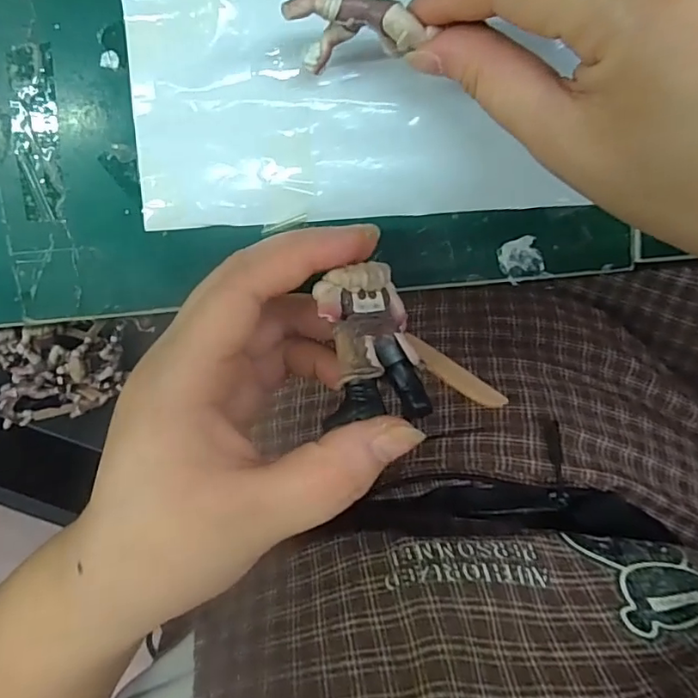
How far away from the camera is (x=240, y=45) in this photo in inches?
7.57

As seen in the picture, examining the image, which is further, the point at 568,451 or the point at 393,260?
the point at 568,451

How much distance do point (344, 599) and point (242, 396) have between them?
0.272 feet

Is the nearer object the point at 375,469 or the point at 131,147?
the point at 375,469

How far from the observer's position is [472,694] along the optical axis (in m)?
0.197

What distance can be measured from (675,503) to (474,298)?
138 millimetres

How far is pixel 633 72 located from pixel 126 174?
175mm

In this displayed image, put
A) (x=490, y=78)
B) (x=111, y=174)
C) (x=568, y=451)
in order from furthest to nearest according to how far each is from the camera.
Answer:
(x=568, y=451)
(x=111, y=174)
(x=490, y=78)

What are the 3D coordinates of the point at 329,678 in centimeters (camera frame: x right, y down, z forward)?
(-0.9, 10.5, 19.9)

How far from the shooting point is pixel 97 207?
0.209 metres

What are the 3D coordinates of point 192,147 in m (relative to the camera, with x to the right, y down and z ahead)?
(-0.064, -0.082, 0.205)

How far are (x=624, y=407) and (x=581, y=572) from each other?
0.402 ft

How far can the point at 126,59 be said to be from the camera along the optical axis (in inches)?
7.55

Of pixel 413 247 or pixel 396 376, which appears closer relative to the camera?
pixel 396 376

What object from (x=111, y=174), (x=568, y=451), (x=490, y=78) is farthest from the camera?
(x=568, y=451)

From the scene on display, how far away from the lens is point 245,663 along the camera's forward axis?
210mm

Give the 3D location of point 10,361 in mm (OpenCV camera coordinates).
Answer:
(-314, 11, 470)

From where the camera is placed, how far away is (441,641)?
0.668 ft

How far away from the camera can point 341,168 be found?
0.214 m

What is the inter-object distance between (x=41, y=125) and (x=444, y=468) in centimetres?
24.2

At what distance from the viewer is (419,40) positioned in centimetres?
16.7

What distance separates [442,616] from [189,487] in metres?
0.102

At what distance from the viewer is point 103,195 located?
20.7 centimetres
